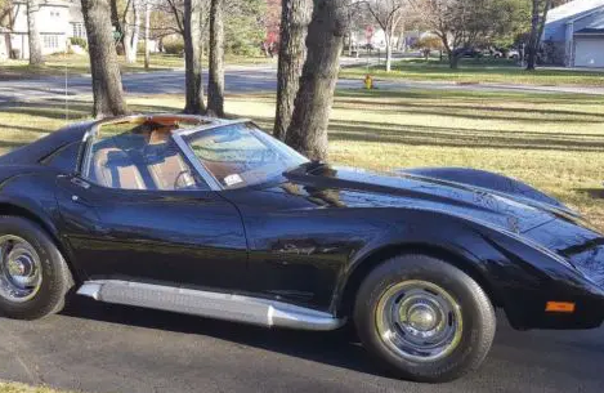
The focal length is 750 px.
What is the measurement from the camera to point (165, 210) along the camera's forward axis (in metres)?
4.42

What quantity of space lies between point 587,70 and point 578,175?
55209 mm

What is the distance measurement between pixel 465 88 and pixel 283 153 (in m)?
33.9

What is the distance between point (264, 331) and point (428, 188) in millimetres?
1354

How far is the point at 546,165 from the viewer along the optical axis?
11981 millimetres

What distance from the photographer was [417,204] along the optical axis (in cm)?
416

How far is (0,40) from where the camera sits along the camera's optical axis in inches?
2501

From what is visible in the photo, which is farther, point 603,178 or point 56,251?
point 603,178

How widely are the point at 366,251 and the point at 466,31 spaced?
67.4 meters

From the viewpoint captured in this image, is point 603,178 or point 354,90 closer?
point 603,178

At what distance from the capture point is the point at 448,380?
3.93 metres

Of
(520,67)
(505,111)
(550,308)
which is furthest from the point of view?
(520,67)

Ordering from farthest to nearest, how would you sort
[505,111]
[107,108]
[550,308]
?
[505,111]
[107,108]
[550,308]

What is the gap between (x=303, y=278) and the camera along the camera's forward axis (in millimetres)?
4093

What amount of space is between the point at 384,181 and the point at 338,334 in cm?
100

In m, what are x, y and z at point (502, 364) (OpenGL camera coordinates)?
(1.13, -0.94, -4.26)

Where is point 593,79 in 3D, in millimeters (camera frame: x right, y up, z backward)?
(17948, 7219, -47411)

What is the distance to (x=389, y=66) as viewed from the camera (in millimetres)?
58941

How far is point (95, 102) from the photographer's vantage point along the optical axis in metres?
16.1

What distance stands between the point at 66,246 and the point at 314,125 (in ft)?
19.8

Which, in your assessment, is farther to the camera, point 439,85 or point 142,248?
point 439,85

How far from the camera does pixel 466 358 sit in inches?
151

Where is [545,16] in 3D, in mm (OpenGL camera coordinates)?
(19880, 14725, -62827)
